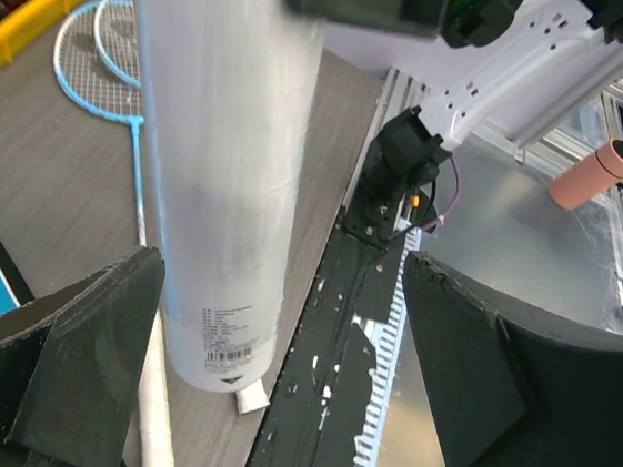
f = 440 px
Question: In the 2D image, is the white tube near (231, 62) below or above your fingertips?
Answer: above

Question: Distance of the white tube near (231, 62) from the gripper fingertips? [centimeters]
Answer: 6.5 centimetres

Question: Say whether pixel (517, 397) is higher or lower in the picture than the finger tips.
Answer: lower

